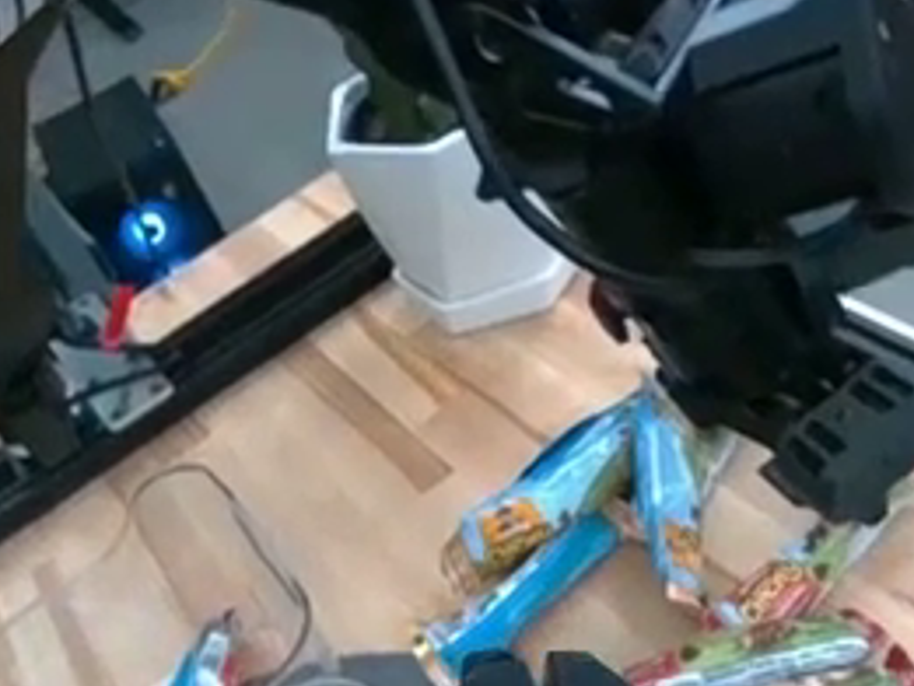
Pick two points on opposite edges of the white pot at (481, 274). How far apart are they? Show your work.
Physical size ≈ 17.6 cm
Opposite edges: (334, 91), (520, 318)
Size in the image = sqrt((520 - 334)^2 + (318 - 91)^2) = 293 px
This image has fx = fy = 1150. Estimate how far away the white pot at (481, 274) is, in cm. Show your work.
Distance = focal length * physical size / size in the image = 1150 * 17.6 / 293 = 69.1 cm
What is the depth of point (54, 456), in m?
0.746
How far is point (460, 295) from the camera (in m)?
0.704
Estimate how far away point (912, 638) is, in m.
0.475
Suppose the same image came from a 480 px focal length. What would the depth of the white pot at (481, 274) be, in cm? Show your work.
Distance = focal length * physical size / size in the image = 480 * 17.6 / 293 = 28.8 cm
